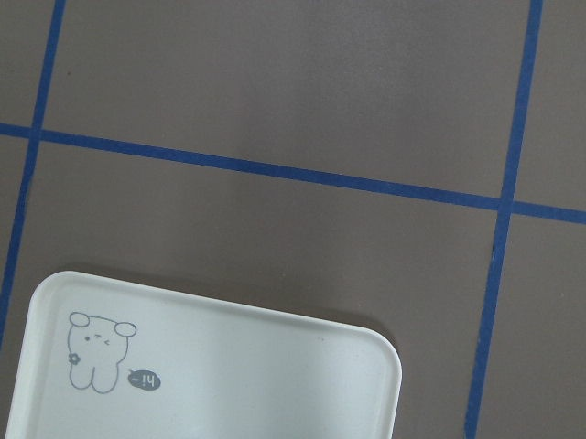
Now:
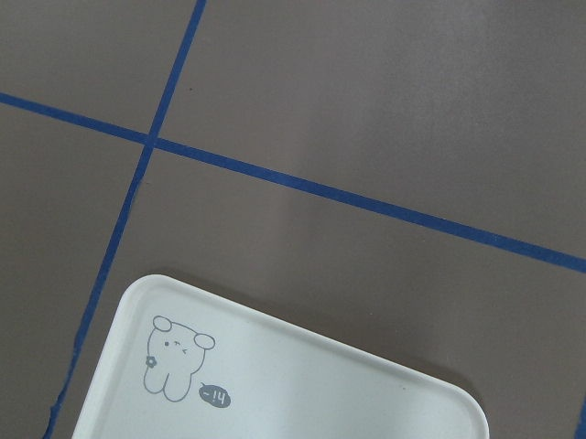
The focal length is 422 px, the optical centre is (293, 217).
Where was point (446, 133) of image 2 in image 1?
[332, 91]
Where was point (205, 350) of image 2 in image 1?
[127, 338]
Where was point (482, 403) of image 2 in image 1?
[393, 340]
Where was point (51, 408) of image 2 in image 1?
out of view
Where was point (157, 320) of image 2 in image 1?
[73, 317]
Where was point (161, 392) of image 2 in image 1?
[90, 387]
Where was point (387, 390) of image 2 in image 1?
[307, 343]
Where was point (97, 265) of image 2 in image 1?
[0, 272]
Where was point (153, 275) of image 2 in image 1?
[61, 272]
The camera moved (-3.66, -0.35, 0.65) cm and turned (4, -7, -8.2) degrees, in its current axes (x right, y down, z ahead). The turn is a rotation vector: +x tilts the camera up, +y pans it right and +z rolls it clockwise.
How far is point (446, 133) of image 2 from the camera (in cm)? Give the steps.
In image 1: (332, 91)
Lens distortion: small
With the camera's turn undone = (332, 91) rotated by (-4, 7, 8.2) degrees = (399, 131)
Disparity in x = 399 − 446 = -47 px
Pixels from centre = 399 − 293 = 106 px
Depth = (focal length × move right − pixels from centre × move ahead) / disparity = (422 × (-3.66) − 106 × 0.65) / (-47) = (-1544.52 − 68.9) / (-47) = -1613.42 / (-47) = 34.3 cm
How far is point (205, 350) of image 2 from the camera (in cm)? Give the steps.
In image 1: (127, 338)
Lens distortion: small
With the camera's turn undone = (127, 338) rotated by (-4, 7, 8.2) degrees = (164, 344)
Disparity in x = 164 − 205 = -41 px
Pixels from centre = 164 − 293 = -129 px
Depth = (focal length × move right − pixels from centre × move ahead) / disparity = (422 × (-3.66) − (-129) × 0.65) / (-41) = (-1544.52 − (-83.85)) / (-41) = -1460.67 / (-41) = 35.6 cm
